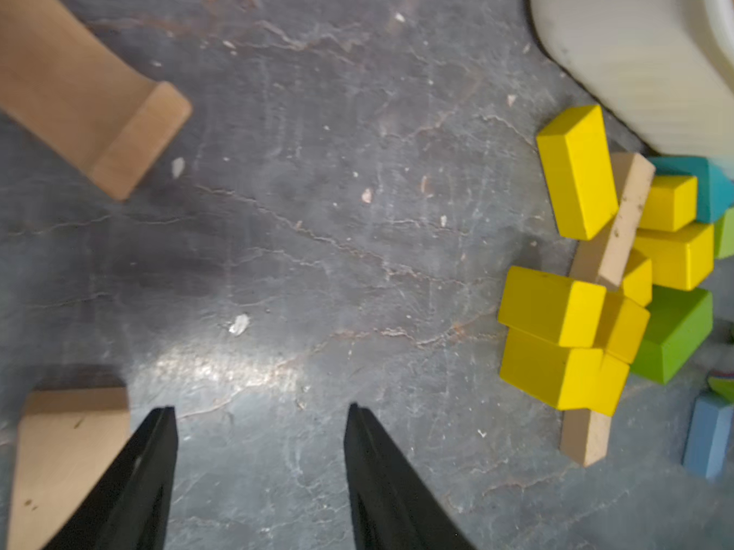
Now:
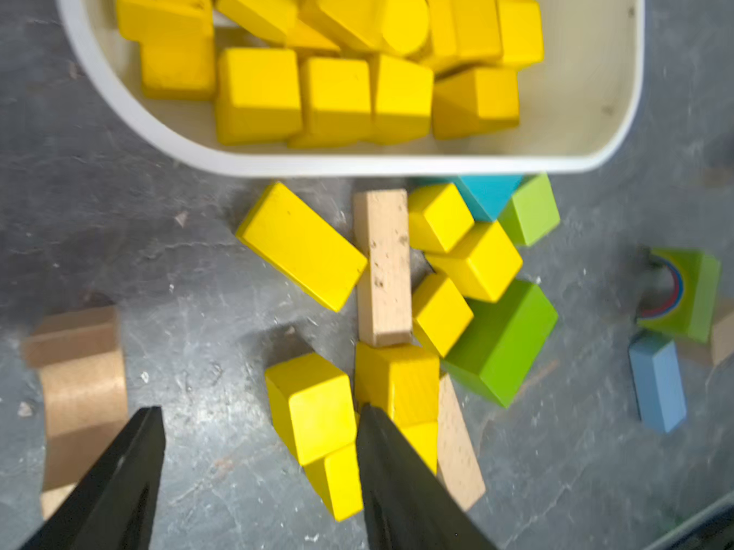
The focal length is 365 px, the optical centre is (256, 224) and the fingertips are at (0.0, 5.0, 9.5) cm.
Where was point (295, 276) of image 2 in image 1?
[582, 194]
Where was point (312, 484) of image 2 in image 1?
[505, 382]
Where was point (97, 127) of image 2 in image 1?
out of view
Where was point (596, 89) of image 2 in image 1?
out of view
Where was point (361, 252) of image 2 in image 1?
[617, 199]
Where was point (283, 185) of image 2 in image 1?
[599, 111]
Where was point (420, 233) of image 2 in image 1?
[655, 207]
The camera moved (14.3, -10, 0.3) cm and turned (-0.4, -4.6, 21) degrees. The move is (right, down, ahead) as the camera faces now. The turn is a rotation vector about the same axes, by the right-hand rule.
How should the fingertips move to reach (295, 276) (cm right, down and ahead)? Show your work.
Match in image 1: (582, 194)
Lens distortion: small
Without the rotation = (582, 194) rotated by (0.4, 4.6, -21) degrees = (602, 59)
Parallax in x = 602 - 295 = 307 px
Pixels from centre = 602 - 256 = 346 px
Depth = (focal length * move right - pixels from centre * move ahead) / parallax = (365 * 14.3 - 346 * 0.3) / 307 = (5219.5 - 103.8) / 307 = 5115.7 / 307 = 16.7 cm
Right of the camera ~ 1.8 cm
Down from the camera ~ 2.2 cm
From the fingertips = (right, down, depth) - fingertips = (1.8, 2.2, 16.7) - (0.0, 5.0, 9.5) = (1.8, -2.8, 7.2) cm
Is that point where the fingertips would close? no
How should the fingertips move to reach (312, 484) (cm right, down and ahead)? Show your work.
Match in image 1: (505, 382)
Lens distortion: small
Without the rotation = (505, 382) rotated by (0.4, 4.6, -21) degrees = (593, 278)
Parallax in x = 593 - 312 = 281 px
Pixels from centre = 593 - 256 = 337 px
Depth = (focal length * move right - pixels from centre * move ahead) / parallax = (365 * 14.3 - 337 * 0.3) / 281 = (5219.5 - 101.1) / 281 = 5118.4 / 281 = 18.2 cm
Right of the camera ~ 2.8 cm
Down from the camera ~ 12.2 cm
From the fingertips = (right, down, depth) - fingertips = (2.8, 12.2, 18.2) - (0.0, 5.0, 9.5) = (2.8, 7.2, 8.7) cm
Is that point where the fingertips would close? no
